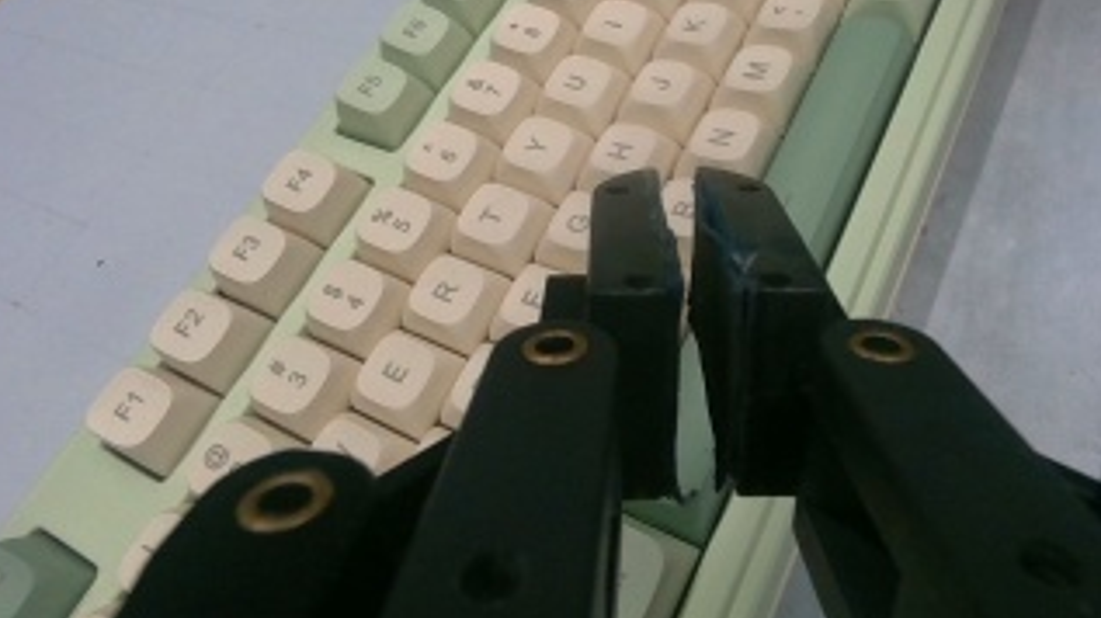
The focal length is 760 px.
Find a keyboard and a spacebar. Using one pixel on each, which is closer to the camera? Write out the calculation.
Keyboard: at (675, 19), depth: about 17.6 cm
Spacebar: at (817, 171), depth: about 14.8 cm
Depths: 14.8 < 17.6
Answer: spacebar
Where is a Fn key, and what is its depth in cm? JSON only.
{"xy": [15, 591], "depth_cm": 13.4}
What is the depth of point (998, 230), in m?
0.163
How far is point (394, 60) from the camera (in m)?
0.183
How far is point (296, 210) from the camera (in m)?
0.163
